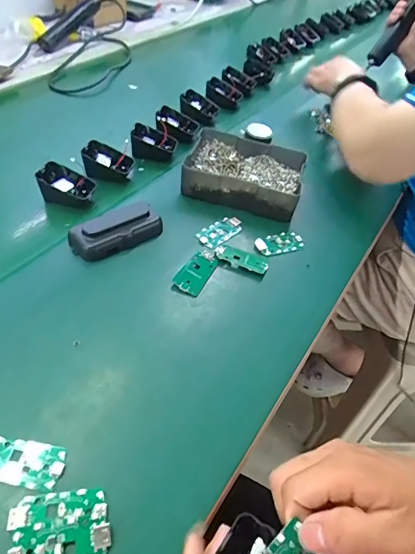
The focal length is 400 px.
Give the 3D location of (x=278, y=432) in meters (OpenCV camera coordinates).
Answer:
(0.195, 0.424, 1.095)

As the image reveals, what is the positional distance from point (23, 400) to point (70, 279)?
14.1cm

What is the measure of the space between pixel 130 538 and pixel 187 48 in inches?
48.97

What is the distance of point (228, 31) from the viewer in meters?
1.265

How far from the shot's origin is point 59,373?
1.171ft

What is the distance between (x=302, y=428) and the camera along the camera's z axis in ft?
3.563

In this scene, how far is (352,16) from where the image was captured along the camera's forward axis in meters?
1.367

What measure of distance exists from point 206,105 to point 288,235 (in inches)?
13.65

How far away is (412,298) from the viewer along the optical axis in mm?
674

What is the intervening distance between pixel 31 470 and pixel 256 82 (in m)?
0.815

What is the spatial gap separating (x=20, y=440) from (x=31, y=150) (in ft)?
2.307

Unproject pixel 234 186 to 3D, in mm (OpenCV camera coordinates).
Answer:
(35, -120, 535)

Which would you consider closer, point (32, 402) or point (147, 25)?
point (32, 402)

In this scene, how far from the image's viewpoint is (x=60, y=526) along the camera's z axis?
0.276 meters

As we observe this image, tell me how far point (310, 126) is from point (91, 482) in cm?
75.1

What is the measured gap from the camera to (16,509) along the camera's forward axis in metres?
0.280

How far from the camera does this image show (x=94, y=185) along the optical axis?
21.14 inches

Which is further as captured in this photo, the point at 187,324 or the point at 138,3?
the point at 138,3

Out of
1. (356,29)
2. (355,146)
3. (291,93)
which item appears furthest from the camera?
(356,29)

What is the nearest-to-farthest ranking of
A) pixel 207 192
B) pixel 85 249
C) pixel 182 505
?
1. pixel 182 505
2. pixel 85 249
3. pixel 207 192

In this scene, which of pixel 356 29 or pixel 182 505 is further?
pixel 356 29

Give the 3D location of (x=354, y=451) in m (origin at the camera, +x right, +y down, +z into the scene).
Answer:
(0.091, 0.108, 0.248)

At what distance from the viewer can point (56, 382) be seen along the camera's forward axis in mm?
350
